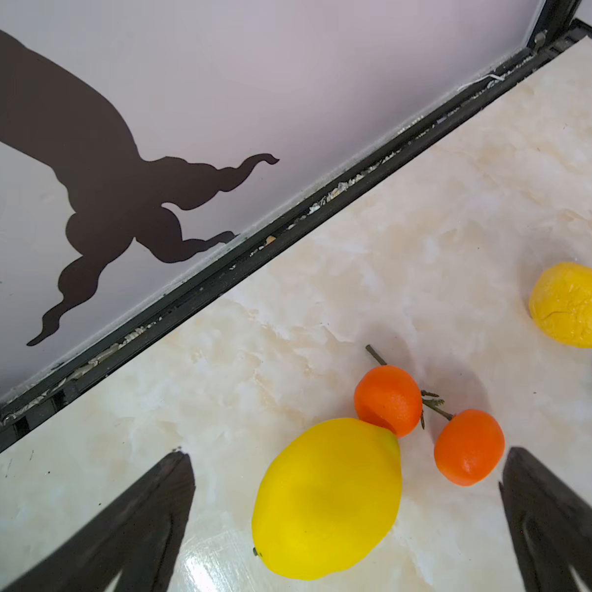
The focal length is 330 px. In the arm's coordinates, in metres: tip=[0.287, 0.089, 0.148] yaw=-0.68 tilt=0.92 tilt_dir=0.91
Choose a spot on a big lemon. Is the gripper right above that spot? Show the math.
Big lemon: pixel (325, 499)
Spot straight below the gripper: (347, 463)
Gap right in the picture ≈ -0.011 m
Gap up in the picture ≈ -0.015 m
Picture right, in the arm's axes = (cos(yaw), sin(yaw)) = (cos(-0.68), sin(-0.68)) = (0.778, -0.629)
Picture up, in the arm's axes = (-sin(yaw), cos(yaw)) = (0.629, 0.778)
Move = gap right × picture right + gap up × picture up = -0.011 × (0.778, -0.629) + (-0.015) × (0.629, 0.778) = (-0.018, -0.005) m
Target = tip + move = (0.287, 0.089) + (-0.018, -0.005) = (0.269, 0.084) m
Length of the move = √((-0.018)² + (-0.005)²) = 0.019 m
Lined up (within 0.02 m)? 0.019 < 0.02, so yes
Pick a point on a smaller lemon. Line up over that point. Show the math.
Smaller lemon: pixel (580, 305)
Spot straight below the gripper: (347, 463)
Gap right in the picture ≈ 0.147 m
Gap up in the picture ≈ 0.083 m
Picture right, in the arm's axes = (cos(yaw), sin(yaw)) = (cos(-0.68), sin(-0.68)) = (0.778, -0.629)
Picture up, in the arm's axes = (-sin(yaw), cos(yaw)) = (0.629, 0.778)
Move = gap right × picture right + gap up × picture up = 0.147 × (0.778, -0.629) + 0.083 × (0.629, 0.778) = (0.167, -0.028) m
Target = tip + move = (0.287, 0.089) + (0.167, -0.028) = (0.454, 0.061) m
Length of the move = √(0.167² + (-0.028)²) = 0.169 m
Lined up before moving (within 0.02 m)? 0.169 ≥ 0.02, so no
